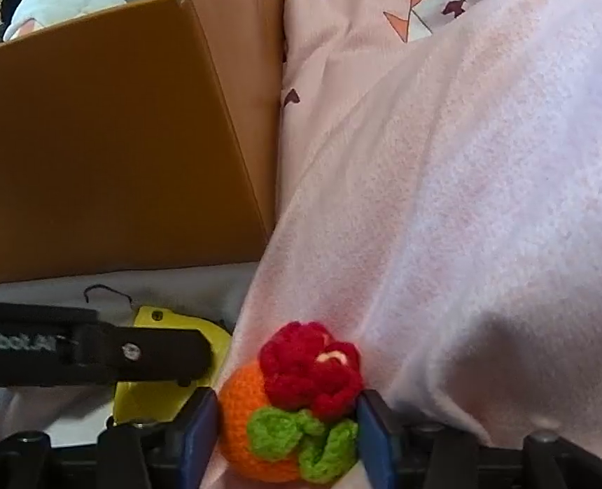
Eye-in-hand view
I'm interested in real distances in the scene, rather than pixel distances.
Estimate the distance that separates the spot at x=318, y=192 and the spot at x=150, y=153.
0.060m
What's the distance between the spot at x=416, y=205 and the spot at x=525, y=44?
0.058m
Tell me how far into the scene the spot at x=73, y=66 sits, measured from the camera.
0.141m
